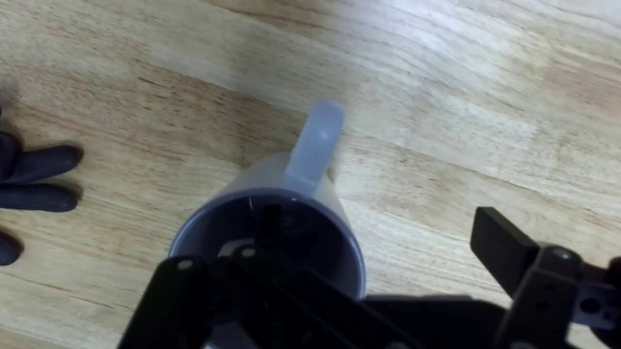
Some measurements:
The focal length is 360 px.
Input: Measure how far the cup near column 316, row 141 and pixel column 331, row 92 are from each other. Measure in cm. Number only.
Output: 10.2
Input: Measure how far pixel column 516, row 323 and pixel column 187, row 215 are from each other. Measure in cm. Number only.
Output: 24.7
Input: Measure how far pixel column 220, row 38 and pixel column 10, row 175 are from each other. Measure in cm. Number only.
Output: 17.9
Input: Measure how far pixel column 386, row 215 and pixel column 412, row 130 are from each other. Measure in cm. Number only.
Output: 6.8
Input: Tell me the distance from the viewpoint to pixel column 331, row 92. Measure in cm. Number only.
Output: 25.4
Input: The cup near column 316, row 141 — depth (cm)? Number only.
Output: 16.3
